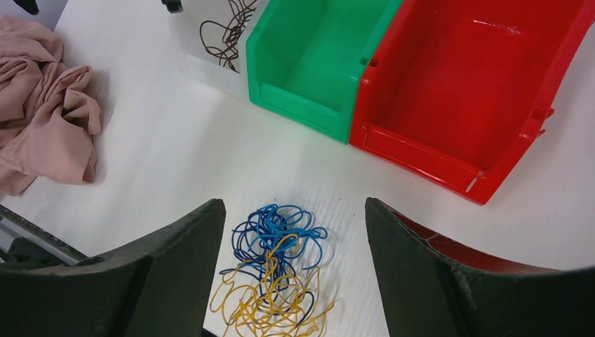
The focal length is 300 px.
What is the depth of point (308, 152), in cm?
32.4
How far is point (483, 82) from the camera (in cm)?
27.6
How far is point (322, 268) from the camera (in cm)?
28.9
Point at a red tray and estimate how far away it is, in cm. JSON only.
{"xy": [465, 70], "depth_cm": 28.4}
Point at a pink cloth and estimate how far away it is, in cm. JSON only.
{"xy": [50, 123], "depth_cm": 40.9}
